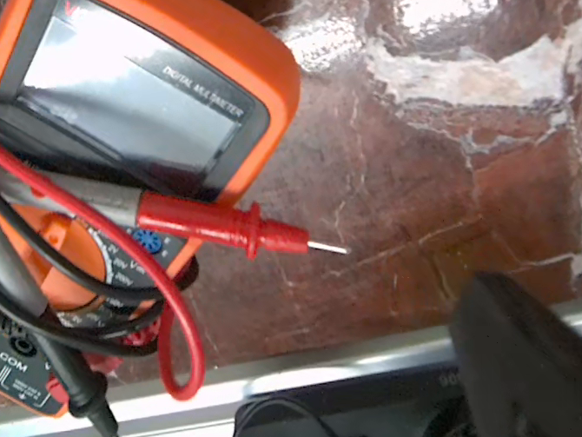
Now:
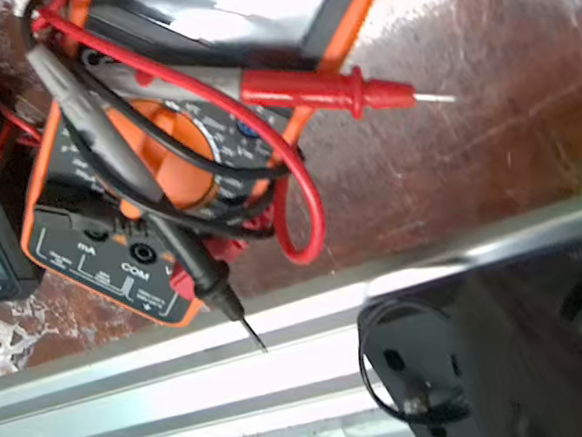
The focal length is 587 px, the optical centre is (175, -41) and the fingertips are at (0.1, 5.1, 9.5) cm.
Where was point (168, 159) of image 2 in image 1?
[54, 270]
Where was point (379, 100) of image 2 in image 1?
[273, 243]
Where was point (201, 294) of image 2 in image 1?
[74, 409]
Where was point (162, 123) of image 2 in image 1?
[52, 233]
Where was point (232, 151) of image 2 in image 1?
[124, 263]
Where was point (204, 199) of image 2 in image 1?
[90, 305]
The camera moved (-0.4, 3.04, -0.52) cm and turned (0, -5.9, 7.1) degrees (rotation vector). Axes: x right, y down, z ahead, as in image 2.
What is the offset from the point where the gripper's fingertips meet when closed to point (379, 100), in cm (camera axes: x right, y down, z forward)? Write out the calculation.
Match in image 1: (273, 243)
Lens distortion: small, but non-square pixels can throw off triangulation
Depth ≈ 15.8 cm
Right of the camera ≈ 5.5 cm
Down from the camera ≈ 3.5 cm
Offset = (right, down, depth) - fingertips = (5.5, 3.5, 15.8) - (0.1, 5.1, 9.5) = (5.4, -1.6, 6.3) cm
Between the fingers? no
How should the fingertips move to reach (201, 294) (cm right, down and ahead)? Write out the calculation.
Match in image 1: (74, 409)
Lens distortion: small
Without the rotation = (74, 409) rotated by (0, 5.9, -7.1) degrees = (191, 411)
Shift in y = 411 - 294 = 117 px
Pixels from centre = 411 - (-41) = 452 px
Depth = (focal length · move down - pixels from centre · move ahead) / shift = (587 · 3.04 - 452 · (-0.52)) / 117 = (1784.48 - (-235.04)) / 117 = 2019.52 / 117 = 17.3 cm
Right of the camera ≈ 0.8 cm
Down from the camera ≈ 9.2 cm
Offset = (right, down, depth) - fingertips = (0.8, 9.2, 17.3) - (0.1, 5.1, 9.5) = (0.7, 4.1, 7.8) cm
Between the fingers? no
